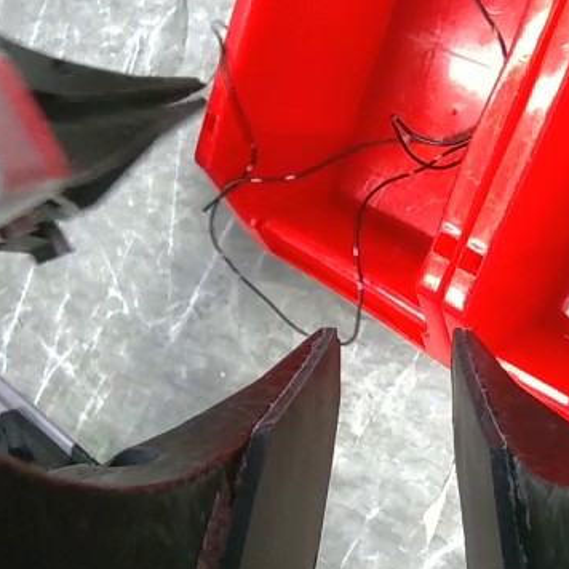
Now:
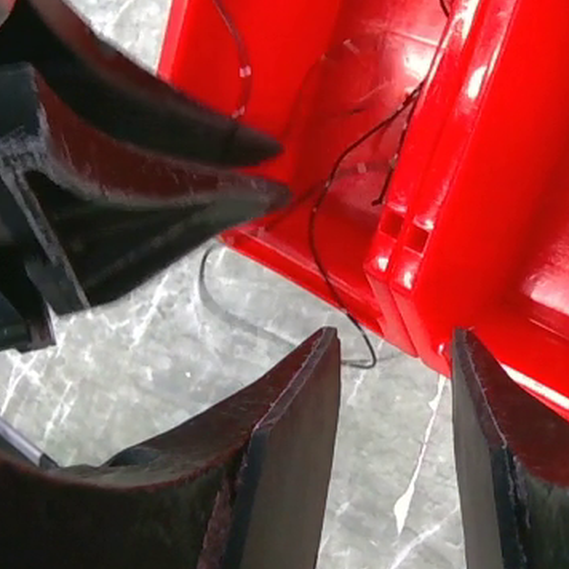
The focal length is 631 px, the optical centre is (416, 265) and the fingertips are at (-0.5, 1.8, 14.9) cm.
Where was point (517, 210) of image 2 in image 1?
[563, 231]
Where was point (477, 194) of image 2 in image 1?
[530, 218]
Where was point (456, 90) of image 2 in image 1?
[516, 117]
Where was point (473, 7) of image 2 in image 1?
[536, 37]
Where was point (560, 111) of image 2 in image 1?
out of view
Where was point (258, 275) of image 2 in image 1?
[297, 280]
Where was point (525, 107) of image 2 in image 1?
out of view
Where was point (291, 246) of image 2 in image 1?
[334, 256]
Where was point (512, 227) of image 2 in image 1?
[557, 248]
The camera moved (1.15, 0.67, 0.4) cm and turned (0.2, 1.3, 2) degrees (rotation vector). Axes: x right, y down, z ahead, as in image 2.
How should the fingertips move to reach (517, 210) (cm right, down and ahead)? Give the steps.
Same point in image 1: (563, 231)
Lens distortion: small
Without the rotation = (563, 231) rotated by (-0.2, -1.3, -2) degrees = (547, 229)
Shift in x = 547 - 517 = 30 px
Pixels from centre = 547 - 416 = 131 px
Depth = (focal length × move right - pixels from centre × move ahead) / shift = (631 × 1.15 - 131 × 0.4) / 30 = (725.65 - 52.4) / 30 = 673.25 / 30 = 22.4 cm
Right of the camera = (x - centre x) × depth / focal length = (517 - 416) × 22.4 / 631 = 3.6 cm
Down from the camera = (y - centre y) × depth / focal length = (210 - 265) × 22.4 / 631 = -2.0 cm
Offset = (right, down, depth) - fingertips = (3.6, -2.0, 22.4) - (-0.5, 1.8, 14.9) = (4.1, -3.8, 7.5) cm
Between the fingers? no
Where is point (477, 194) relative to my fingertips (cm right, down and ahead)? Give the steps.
Same point in image 1: (530, 218)
Lens distortion: small
Without the rotation = (530, 218) rotated by (-0.2, -1.3, -2) degrees = (514, 217)
Shift in x = 514 - 477 = 37 px
Pixels from centre = 514 - 416 = 98 px
Depth = (focal length × move right - pixels from centre × move ahead) / shift = (631 × 1.15 - 98 × 0.4) / 37 = (725.65 - 39.2) / 37 = 686.45 / 37 = 18.6 cm
Right of the camera = (x - centre x) × depth / focal length = (477 - 416) × 18.6 / 631 = 1.8 cm
Down from the camera = (y - centre y) × depth / focal length = (194 - 265) × 18.6 / 631 = -2.1 cm
Offset = (right, down, depth) - fingertips = (1.8, -2.1, 18.6) - (-0.5, 1.8, 14.9) = (2.3, -3.9, 3.7) cm
Between the fingers? no
